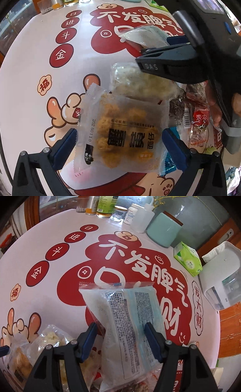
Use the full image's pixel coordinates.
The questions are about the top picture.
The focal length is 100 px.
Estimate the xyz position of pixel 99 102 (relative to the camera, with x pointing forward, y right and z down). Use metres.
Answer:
(0.098, -0.021, 0.004)

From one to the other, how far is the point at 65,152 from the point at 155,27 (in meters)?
0.261

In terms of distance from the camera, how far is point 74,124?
12.6cm

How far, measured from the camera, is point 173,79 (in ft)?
0.227

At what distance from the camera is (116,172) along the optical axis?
0.373 feet

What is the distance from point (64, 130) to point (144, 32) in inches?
7.85

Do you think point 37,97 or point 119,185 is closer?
point 119,185

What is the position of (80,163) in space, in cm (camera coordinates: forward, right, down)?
(11.1, -5.7, 9.3)

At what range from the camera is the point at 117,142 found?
8.6 cm

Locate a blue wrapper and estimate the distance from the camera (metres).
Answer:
[168,164], 0.099 metres

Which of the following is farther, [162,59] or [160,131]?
[160,131]

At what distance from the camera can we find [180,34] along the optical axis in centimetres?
22.8

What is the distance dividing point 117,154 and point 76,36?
0.755 feet

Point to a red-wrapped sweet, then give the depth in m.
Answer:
[200,121], 0.124 m

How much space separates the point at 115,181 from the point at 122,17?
36.2 cm

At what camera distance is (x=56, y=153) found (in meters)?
0.059

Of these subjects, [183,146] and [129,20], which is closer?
[183,146]

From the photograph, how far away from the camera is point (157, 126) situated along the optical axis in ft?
0.323

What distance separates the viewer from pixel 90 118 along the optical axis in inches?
3.65
